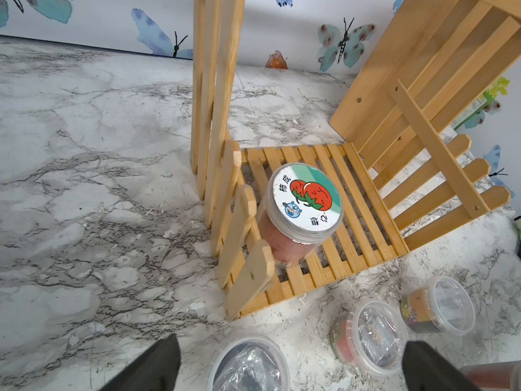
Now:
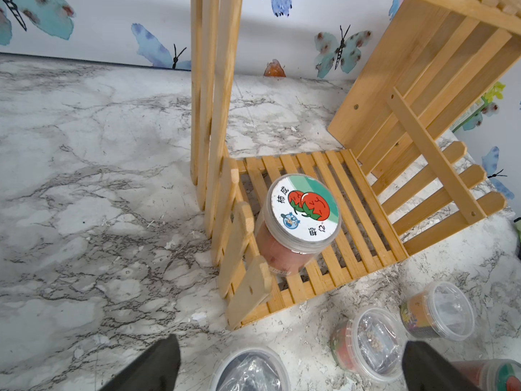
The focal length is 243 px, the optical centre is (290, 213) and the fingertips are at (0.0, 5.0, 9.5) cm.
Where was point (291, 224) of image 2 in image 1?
[293, 213]
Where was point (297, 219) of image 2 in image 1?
[299, 208]
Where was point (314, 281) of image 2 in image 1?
[315, 273]
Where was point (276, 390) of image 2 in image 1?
[275, 380]
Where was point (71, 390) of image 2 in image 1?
[66, 377]
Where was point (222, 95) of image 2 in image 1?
[225, 79]
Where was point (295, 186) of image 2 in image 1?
[297, 175]
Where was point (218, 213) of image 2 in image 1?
[218, 201]
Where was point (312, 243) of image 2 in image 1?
[314, 233]
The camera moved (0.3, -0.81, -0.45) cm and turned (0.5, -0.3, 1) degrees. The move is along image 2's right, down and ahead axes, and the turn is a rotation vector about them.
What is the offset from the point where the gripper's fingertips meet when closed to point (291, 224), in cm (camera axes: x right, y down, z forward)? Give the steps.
In image 1: (293, 213)
Lens distortion: small
With the camera's turn undone = (293, 213) rotated by (-0.5, 0.3, -1) degrees = (294, 215)
Parallax in y = 215 - 224 = -9 px, too small to triangulate
Estimated depth ≈ 23.2 cm
Right of the camera = (x - centre x) × depth / focal length = (291 - 290) × 23.2 / 243 = 0.1 cm
Down from the camera = (y - centre y) × depth / focal length = (224 - 213) × 23.2 / 243 = 1.1 cm
Offset = (right, down, depth) - fingertips = (0.1, 1.1, 23.2) - (0.0, 5.0, 9.5) = (0.1, -3.9, 13.7) cm
Between the fingers? no
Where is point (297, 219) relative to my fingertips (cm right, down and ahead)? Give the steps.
In image 1: (299, 208)
Lens distortion: small
With the camera's turn undone = (299, 208) rotated by (-0.5, 0.3, -1) degrees = (300, 210)
Parallax in y = 210 - 219 = -9 px, too small to triangulate
Estimated depth ≈ 23.7 cm
Right of the camera = (x - centre x) × depth / focal length = (297 - 290) × 23.7 / 243 = 0.7 cm
Down from the camera = (y - centre y) × depth / focal length = (219 - 213) × 23.7 / 243 = 0.6 cm
Offset = (right, down, depth) - fingertips = (0.7, 0.6, 23.7) - (0.0, 5.0, 9.5) = (0.7, -4.4, 14.2) cm
Between the fingers? no
